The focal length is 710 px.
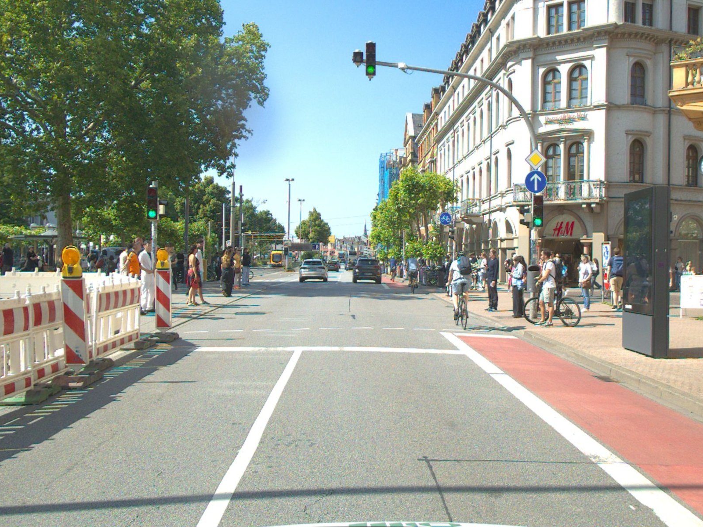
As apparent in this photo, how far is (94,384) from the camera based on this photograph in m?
8.77

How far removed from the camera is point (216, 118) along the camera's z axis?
32.2m

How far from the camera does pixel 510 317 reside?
61.9 feet

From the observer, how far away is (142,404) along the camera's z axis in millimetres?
7448

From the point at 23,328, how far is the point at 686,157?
124 feet

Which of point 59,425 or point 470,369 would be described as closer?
point 59,425

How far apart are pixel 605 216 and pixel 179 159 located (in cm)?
2160

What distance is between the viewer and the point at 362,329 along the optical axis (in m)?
14.7

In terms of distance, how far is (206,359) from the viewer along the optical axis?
10583 millimetres

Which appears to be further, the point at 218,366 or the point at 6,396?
the point at 218,366

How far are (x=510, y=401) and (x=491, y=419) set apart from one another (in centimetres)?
97

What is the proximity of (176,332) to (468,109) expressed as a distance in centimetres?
4423

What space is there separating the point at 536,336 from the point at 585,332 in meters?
1.00

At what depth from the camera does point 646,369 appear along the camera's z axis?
9.68 metres

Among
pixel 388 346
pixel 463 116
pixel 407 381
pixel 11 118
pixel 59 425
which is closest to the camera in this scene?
pixel 59 425

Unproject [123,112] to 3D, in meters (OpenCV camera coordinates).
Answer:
(-9.95, -6.29, 31.21)

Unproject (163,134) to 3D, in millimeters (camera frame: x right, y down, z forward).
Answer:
(-8435, -5513, 32039)

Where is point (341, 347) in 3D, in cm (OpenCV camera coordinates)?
(-17, 133, 1178)

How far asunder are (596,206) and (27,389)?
3291cm

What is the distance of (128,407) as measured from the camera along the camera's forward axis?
24.1 feet

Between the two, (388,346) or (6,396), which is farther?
(388,346)

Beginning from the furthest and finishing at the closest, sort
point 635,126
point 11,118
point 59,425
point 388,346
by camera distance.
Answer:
point 11,118 → point 635,126 → point 388,346 → point 59,425

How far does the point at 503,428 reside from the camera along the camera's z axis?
6.52m
